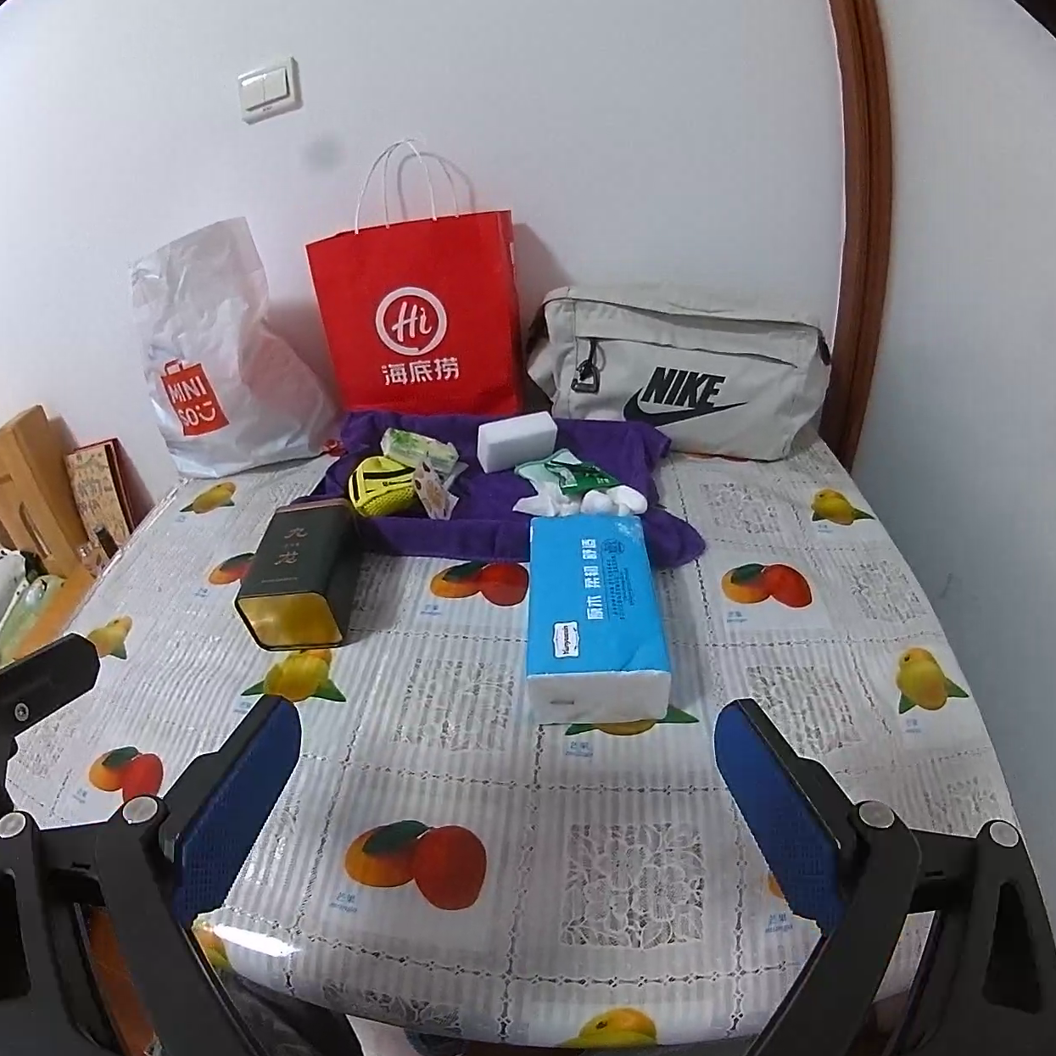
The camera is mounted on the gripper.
Along the camera's axes, how far is it from the white sponge block seen at (509, 443) to the grey Nike pouch seen at (726, 377) in each of left/right, up/down and forward/back? Use centimetres.
Answer:
24.5 centimetres to the right, 8.2 centimetres up and 1.3 centimetres back
In the picture, would the grey Nike pouch be moved right or left to get to the purple cloth seen at (486, 527)?
Answer:
Left
The grey Nike pouch stays where it is. Does the blue tissue pack need to move up or down in the image to get there?
Answer:
Up
Would the gripper, opening to 5 centimetres, be too small for the blue tissue pack?
Answer:
Yes
quick depth q: does the grey Nike pouch need to go farther from the cam or closer to the cam to get to the blue tissue pack?
Answer:
Closer
With respect to the camera, is the purple cloth seen at (486, 527) moved farther or closer when it's brought to the blue tissue pack?
Answer:
Closer
